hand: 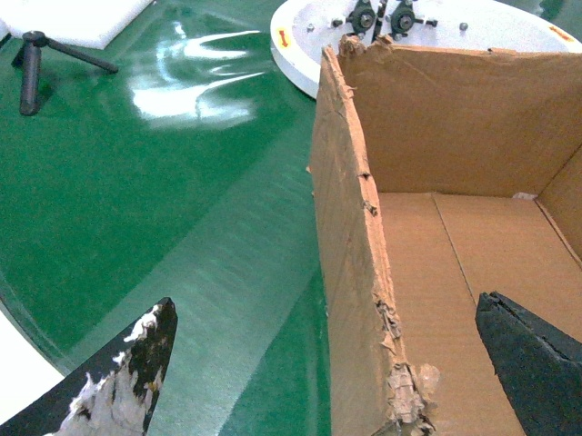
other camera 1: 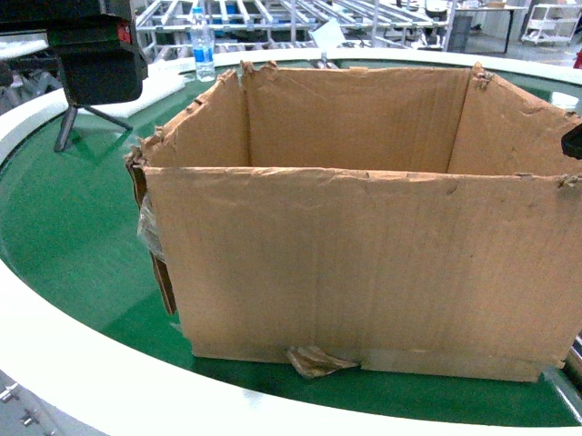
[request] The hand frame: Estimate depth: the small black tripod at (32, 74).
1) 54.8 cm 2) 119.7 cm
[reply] 1
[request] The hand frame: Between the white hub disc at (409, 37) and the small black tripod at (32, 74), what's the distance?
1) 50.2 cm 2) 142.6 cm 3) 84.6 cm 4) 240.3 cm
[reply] 3
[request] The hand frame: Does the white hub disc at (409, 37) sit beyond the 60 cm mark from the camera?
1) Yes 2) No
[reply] 1
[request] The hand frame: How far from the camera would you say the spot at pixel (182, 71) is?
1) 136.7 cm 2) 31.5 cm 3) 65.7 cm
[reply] 3
